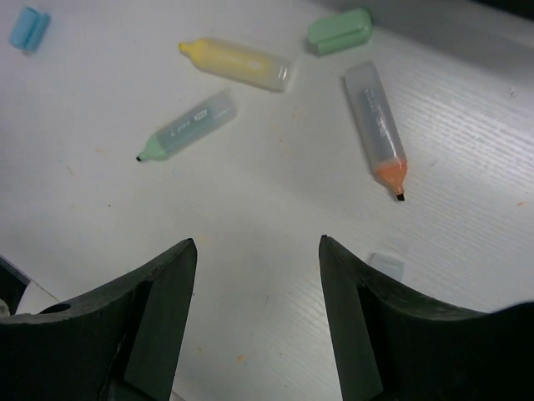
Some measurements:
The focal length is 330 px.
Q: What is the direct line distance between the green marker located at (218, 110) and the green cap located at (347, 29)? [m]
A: 0.114
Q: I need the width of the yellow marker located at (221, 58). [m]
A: 0.027
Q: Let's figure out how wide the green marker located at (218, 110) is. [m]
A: 0.022
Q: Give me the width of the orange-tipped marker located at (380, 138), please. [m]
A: 0.024
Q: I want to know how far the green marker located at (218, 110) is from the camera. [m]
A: 0.267
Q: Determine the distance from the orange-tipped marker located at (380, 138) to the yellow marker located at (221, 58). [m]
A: 0.140
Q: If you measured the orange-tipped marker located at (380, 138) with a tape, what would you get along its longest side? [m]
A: 0.101
